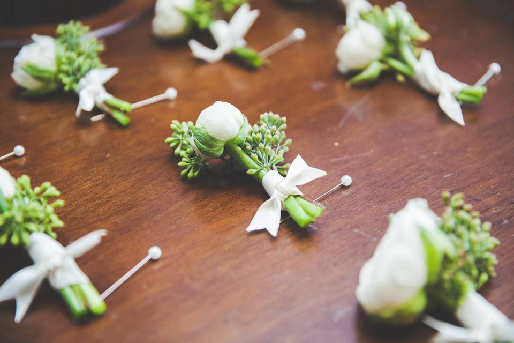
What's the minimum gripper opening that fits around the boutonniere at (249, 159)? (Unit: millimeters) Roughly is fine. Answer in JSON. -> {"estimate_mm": 57}
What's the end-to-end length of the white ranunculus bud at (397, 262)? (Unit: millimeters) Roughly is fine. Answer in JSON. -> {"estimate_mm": 50}
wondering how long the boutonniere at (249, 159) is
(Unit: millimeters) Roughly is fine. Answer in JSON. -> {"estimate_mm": 83}
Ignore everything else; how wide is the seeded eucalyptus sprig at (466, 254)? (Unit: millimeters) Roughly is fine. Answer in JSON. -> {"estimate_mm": 20}
